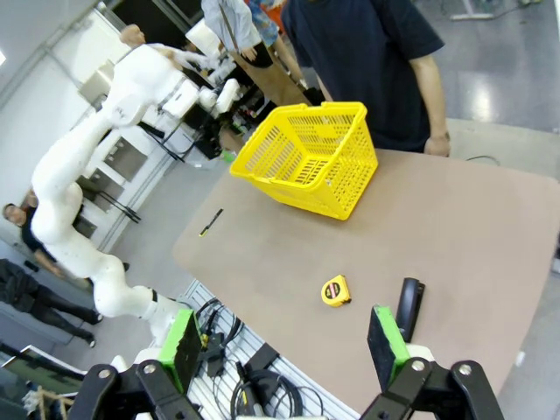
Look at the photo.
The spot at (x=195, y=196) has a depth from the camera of 3.4 metres.
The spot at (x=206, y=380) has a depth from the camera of 0.9 metres.
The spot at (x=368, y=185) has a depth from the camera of 0.8 metres.
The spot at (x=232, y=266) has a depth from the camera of 1.0 metres.
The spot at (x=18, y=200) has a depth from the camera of 3.3 metres.
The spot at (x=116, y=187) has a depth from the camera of 4.1 metres.
